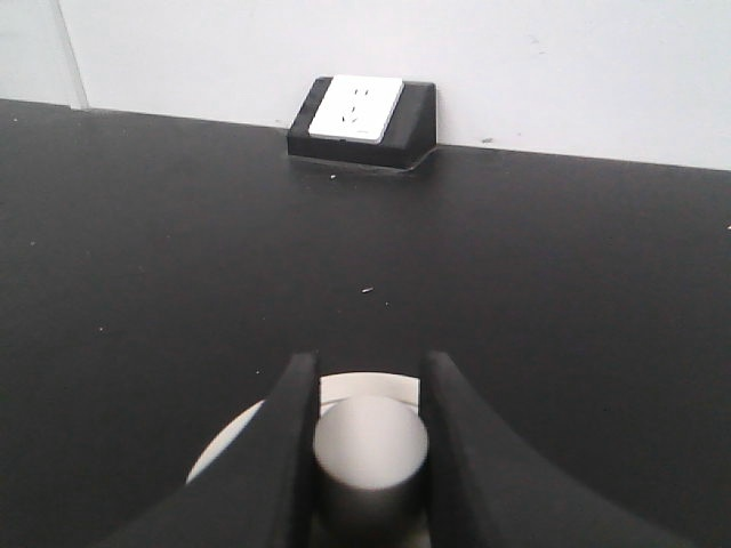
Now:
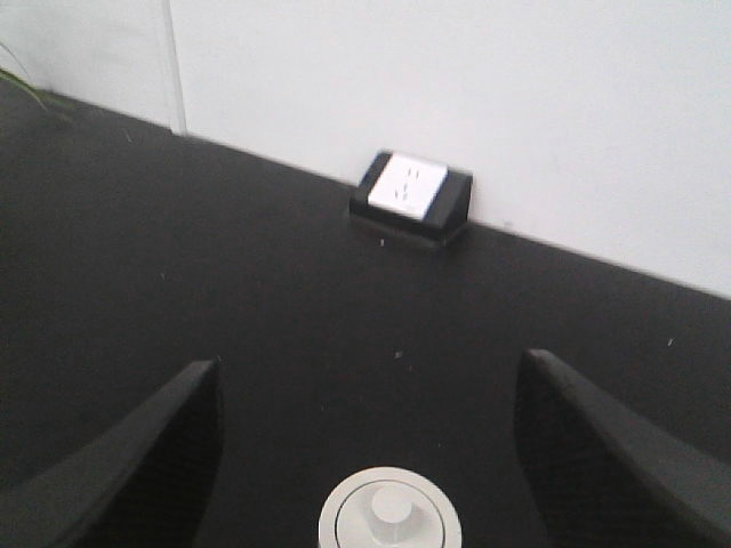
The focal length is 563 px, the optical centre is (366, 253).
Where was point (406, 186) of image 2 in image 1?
[354, 108]
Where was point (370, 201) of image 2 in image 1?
[312, 134]
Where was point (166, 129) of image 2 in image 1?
[63, 106]
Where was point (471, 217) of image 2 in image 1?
[440, 140]
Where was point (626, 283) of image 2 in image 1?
[648, 179]
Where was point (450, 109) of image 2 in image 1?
[395, 1]
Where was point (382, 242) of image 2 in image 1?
[332, 178]
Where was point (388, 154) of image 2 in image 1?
[329, 78]
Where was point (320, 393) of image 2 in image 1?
[256, 357]
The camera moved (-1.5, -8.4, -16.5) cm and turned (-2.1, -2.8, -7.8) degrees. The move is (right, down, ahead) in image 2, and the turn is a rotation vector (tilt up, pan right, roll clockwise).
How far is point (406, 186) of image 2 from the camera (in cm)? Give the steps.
Same point in image 1: (354, 108)
Lens distortion: small
Corrected for the turn = (354, 108) rotated by (2.1, 2.8, 7.8) degrees = (403, 87)
Parallax in y = 87 - 186 = -99 px
Pixels from centre = 87 - 253 = -166 px
Depth = (focal length * move down - pixels from centre * move ahead) / parallax = (563 * (-8.4) - (-166) * (-16.5)) / (-99) = (-4729.2 - 2739) / (-99) = -7468.2 / (-99) = 75.4 cm
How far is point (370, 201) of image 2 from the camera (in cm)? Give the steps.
Same point in image 1: (312, 134)
Lens distortion: small
Corrected for the turn = (312, 134) rotated by (2.1, 2.8, 7.8) degrees = (357, 108)
Parallax in y = 108 - 201 = -93 px
Pixels from centre = 108 - 253 = -145 px
Depth = (focal length * move down - pixels from centre * move ahead) / parallax = (563 * (-8.4) - (-145) * (-16.5)) / (-93) = (-4729.2 - 2392.5) / (-93) = -7121.7 / (-93) = 76.6 cm
